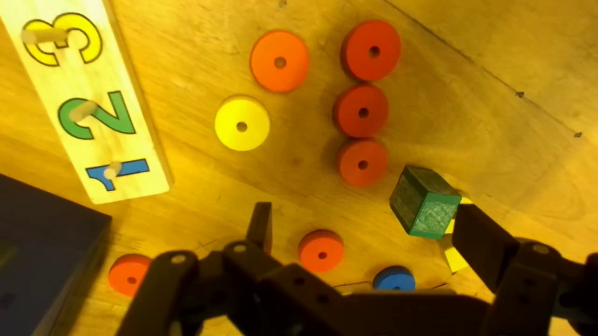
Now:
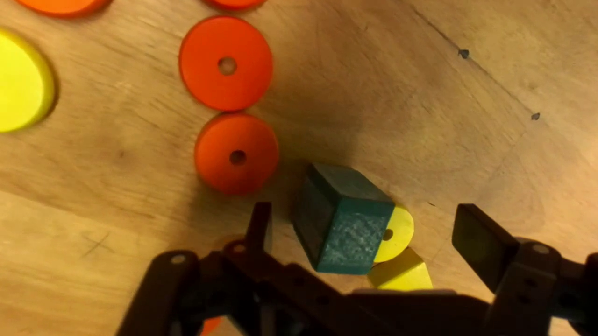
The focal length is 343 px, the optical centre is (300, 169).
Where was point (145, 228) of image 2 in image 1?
[302, 203]
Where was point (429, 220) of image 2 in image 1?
[486, 206]
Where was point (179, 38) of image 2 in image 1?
[335, 95]
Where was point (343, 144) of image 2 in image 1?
[428, 155]
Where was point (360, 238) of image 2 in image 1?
[438, 216]
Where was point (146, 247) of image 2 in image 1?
[301, 213]
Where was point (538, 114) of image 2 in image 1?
[580, 133]
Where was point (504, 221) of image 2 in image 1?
[548, 211]
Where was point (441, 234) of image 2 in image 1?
[496, 217]
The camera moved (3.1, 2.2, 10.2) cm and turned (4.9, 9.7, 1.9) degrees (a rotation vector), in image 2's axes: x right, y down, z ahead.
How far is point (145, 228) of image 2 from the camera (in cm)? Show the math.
Same point in image 1: (302, 203)
Lens distortion: small
Without the rotation = (302, 203) rotated by (-4.9, -9.7, -1.9) degrees = (245, 235)
Parallax in x = 245 − 145 = 100 px
Pixels from centre = 245 − 300 = -55 px
Depth = (focal length × move right − pixels from centre × move ahead) ÷ parallax = (343 × 3.1 − (-55) × 10.2) ÷ 100 = (1063.3 − (-561)) ÷ 100 = 1624.3 ÷ 100 = 16.2 cm
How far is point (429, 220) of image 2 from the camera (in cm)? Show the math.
Same point in image 1: (486, 206)
Lens distortion: small
Without the rotation = (486, 206) rotated by (-4.9, -9.7, -1.9) degrees = (420, 227)
Parallax in x = 420 − 429 = -9 px, too small to triangulate
Depth ≈ 20.8 cm
